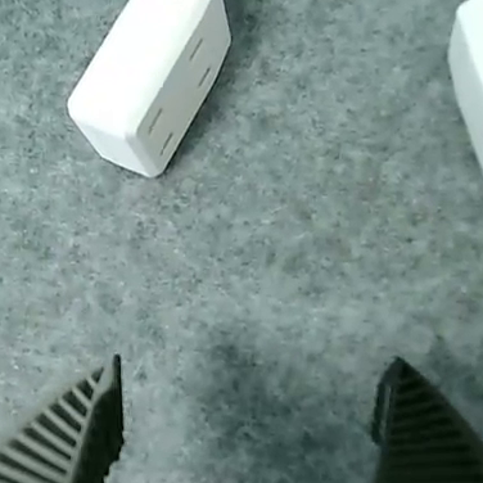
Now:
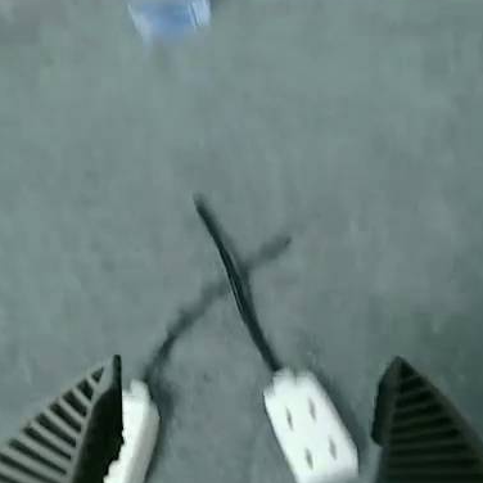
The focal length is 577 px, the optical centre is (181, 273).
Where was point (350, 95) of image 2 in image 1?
out of view
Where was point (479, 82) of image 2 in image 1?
out of view
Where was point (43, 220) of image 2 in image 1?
out of view
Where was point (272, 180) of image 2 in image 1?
out of view
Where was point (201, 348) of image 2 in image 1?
out of view
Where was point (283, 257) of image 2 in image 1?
out of view
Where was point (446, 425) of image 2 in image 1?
on the gripper
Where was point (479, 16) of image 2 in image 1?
out of view
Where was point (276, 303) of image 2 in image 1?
out of view
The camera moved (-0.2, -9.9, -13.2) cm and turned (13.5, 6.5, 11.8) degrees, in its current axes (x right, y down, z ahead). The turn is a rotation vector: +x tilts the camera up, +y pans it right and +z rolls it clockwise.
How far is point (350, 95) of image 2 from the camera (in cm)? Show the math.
In image 1: out of view, so can't triangulate
Depth by eye ~ 37.1 cm
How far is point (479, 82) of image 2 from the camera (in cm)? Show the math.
In image 1: out of view, so can't triangulate
Depth by eye ~ 35.5 cm
